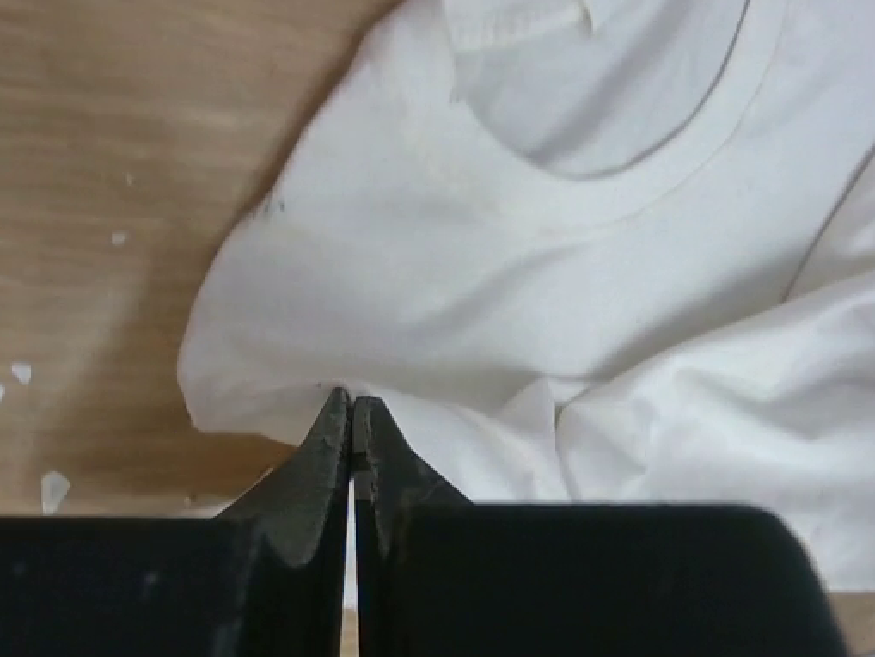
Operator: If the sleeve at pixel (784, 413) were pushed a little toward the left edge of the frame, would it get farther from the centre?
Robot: no
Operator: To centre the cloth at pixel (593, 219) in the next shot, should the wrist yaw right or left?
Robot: right
